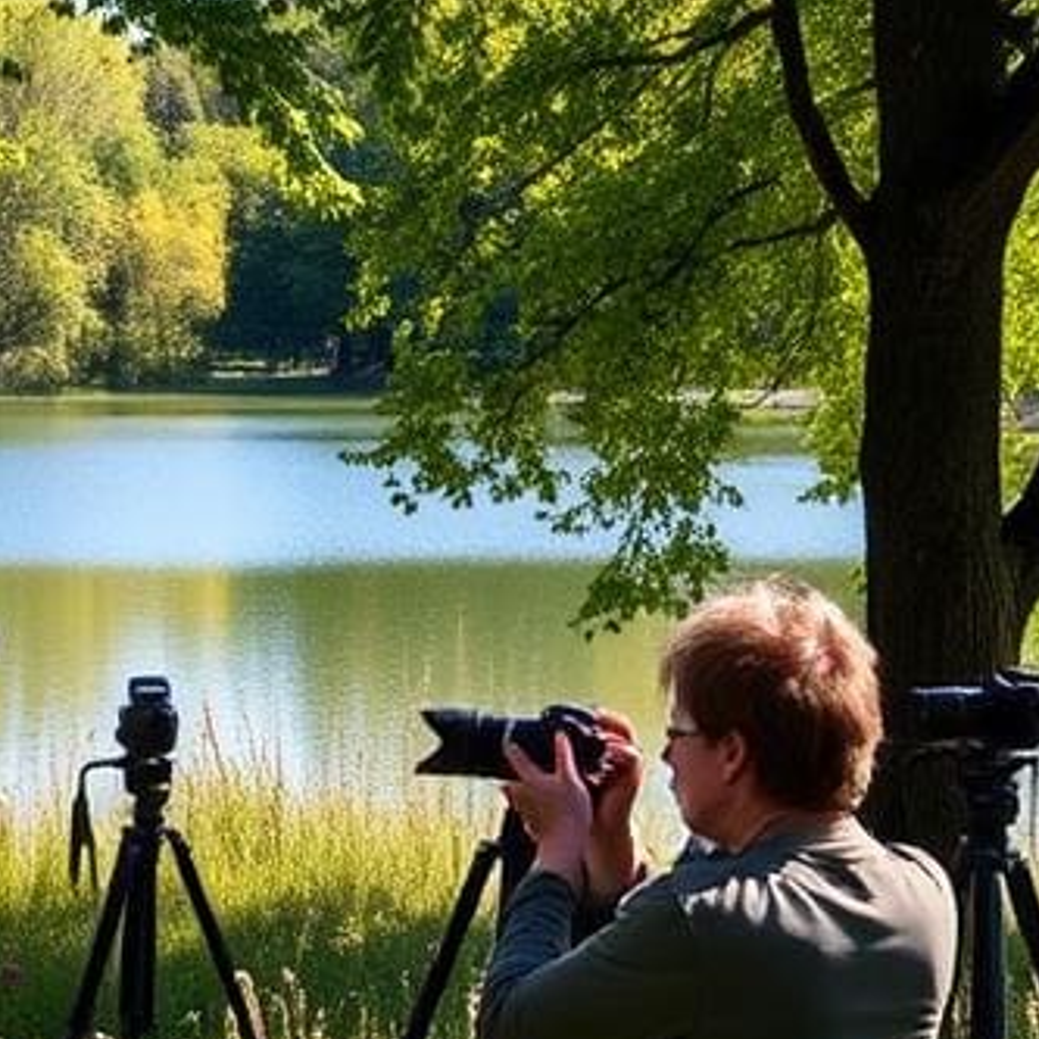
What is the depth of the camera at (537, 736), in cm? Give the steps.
Edges: (417, 762), (605, 762)
Physical size ≈ 26.5 cm
Apparent size = 605 - 417 = 188 px
Focal length ≈ 2650 px
Depth = focal length * physical size / apparent size = 2650 * 26.5 / 188 = 373.5 cm
